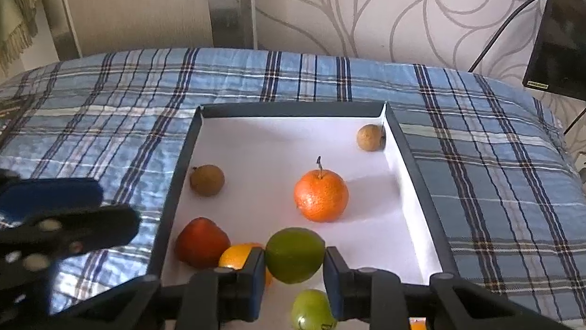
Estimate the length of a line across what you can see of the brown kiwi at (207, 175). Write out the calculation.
Real span: about 2.6 cm
Edge pixels: (207, 164), (207, 197)
Span in pixels = 197 - 164 = 33 px
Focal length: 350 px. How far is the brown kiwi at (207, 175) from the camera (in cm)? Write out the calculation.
Distance = focal length * real span / span in pixels = 350 * 2.6 / 33 = 27.6 cm
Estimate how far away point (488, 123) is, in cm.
34.4
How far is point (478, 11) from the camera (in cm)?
46.7
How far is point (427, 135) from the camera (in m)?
0.333
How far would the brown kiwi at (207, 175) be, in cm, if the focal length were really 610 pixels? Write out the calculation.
Distance = focal length * real span / span in pixels = 610 * 2.6 / 33 = 48.1 cm
